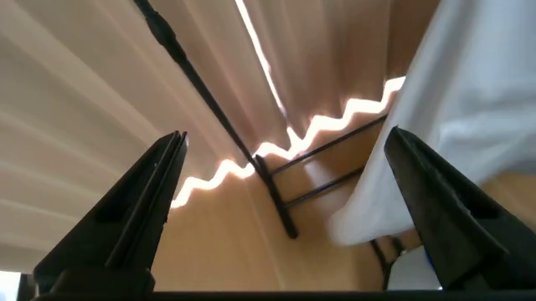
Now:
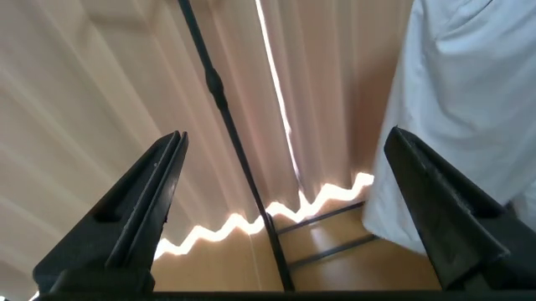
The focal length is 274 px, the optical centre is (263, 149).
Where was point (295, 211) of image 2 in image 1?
[286, 149]
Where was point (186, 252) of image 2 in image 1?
[184, 204]
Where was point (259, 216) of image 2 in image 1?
[248, 161]
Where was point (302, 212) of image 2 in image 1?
[294, 149]
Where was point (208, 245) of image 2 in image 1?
[203, 193]
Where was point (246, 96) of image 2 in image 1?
[210, 34]
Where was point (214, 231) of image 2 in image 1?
[207, 180]
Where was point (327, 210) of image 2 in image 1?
[320, 142]
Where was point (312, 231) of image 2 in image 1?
[306, 166]
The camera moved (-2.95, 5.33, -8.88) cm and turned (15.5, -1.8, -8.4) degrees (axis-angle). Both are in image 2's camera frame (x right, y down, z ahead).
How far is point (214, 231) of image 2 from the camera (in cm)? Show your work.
Match in image 1: (207, 180)
Lens distortion: small
Corrected for the turn = (207, 180) rotated by (-15.5, 1.8, 8.4) degrees = (203, 250)
Shift in y = 250 - 231 = 19 px
Pixels from centre = 250 - 149 = 101 px
Depth = (focal length * move down - pixels from centre * move ahead) / shift = (274 * 5.33 - 101 * (-8.88)) / 19 = (1460.42 - (-896.88)) / 19 = 2357.3 / 19 = 124.1 cm
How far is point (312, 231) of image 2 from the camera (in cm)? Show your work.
Match in image 1: (306, 166)
Lens distortion: small
Corrected for the turn = (306, 166) rotated by (-15.5, 1.8, 8.4) degrees = (309, 251)
Shift in y = 251 - 231 = 20 px
Pixels from centre = 251 - 149 = 102 px
Depth = (focal length * move down - pixels from centre * move ahead) / shift = (274 * 5.33 - 102 * (-8.88)) / 20 = (1460.42 - (-905.76)) / 20 = 2366.18 / 20 = 118.3 cm
